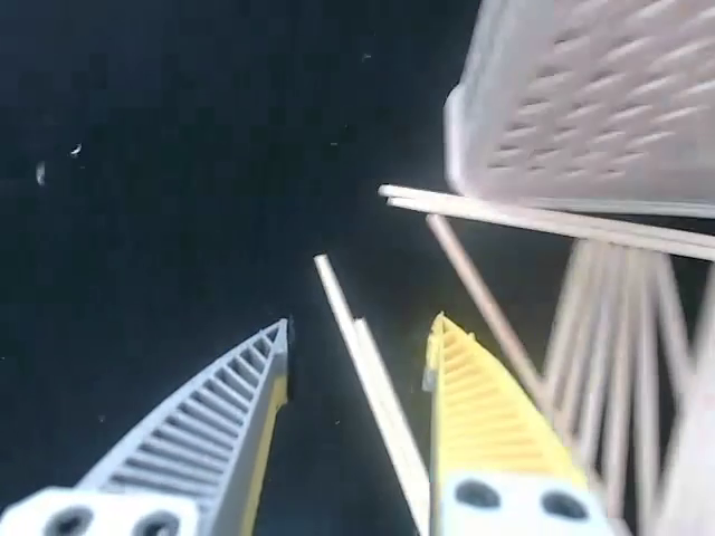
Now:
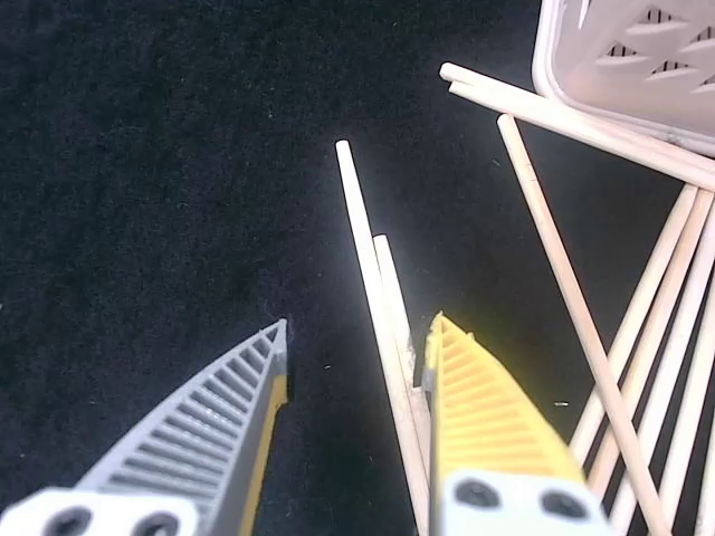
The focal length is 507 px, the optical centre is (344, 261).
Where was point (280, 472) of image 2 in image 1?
[310, 518]
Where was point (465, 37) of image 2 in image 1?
[395, 160]
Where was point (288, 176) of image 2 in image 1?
[281, 291]
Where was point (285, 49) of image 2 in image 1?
[264, 195]
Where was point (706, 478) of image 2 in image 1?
[639, 470]
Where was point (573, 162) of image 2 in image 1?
[492, 239]
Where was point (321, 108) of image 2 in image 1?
[297, 235]
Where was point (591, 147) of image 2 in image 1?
[504, 226]
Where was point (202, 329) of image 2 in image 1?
hidden
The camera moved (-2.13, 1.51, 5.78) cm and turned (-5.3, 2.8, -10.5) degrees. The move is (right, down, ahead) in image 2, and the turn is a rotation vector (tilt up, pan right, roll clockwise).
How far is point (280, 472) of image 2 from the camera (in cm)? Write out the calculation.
Same point in image 1: (310, 518)
Lens distortion: small
With the camera's turn undone = (310, 518) rotated by (5.3, -2.8, 10.5) degrees = (246, 451)
Parallax in x = 246 - 280 = -34 px
Pixels from centre = 246 - 344 = -98 px
Depth = (focal length * move right - pixels from centre * move ahead) / parallax = (507 * (-2.13) - (-98) * 5.78) / (-34) = (-1079.91 - (-566.44)) / (-34) = -513.47 / (-34) = 15.1 cm
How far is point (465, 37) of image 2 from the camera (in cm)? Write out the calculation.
Same point in image 1: (395, 160)
Lens distortion: small
With the camera's turn undone = (395, 160) rotated by (5.3, -2.8, 10.5) degrees = (393, 120)
Parallax in y = 120 - 37 = 83 px
Pixels from centre = 120 - 261 = -141 px
Depth = (focal length * move down - pixels from centre * move ahead) / parallax = (507 * 1.51 - (-141) * 5.78) / 83 = (765.57 - (-814.98)) / 83 = 1580.55 / 83 = 19.0 cm
